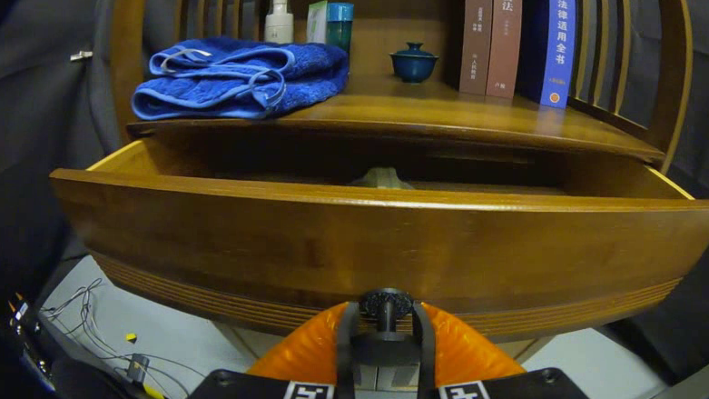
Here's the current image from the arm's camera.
Ranking the brown wooden drawer at (382, 249) and the spot at pixel (565, 47) by depth, the farther comes out as the spot at pixel (565, 47).
The distance between the lens and the folded blue towel at (241, 80) is 199 mm.
In the comparison between the wooden counter at (438, 108) and the small dark blue lidded cup at (414, 64), the closer to the camera is the wooden counter.
